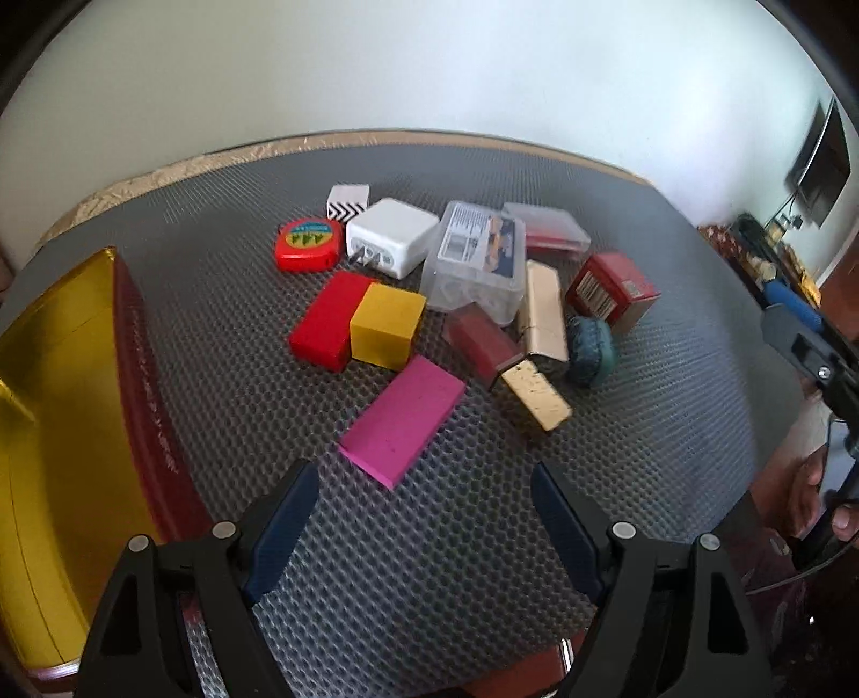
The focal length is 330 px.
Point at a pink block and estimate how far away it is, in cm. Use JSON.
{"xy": [403, 422], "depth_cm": 16.3}
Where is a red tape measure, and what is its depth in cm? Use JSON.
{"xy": [309, 245], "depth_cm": 20.9}
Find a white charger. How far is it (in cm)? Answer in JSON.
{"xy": [392, 237], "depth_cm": 20.5}
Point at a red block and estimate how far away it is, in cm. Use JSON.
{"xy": [328, 320], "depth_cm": 18.0}
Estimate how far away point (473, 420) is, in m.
0.176
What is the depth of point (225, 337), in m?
0.181
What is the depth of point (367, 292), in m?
0.178
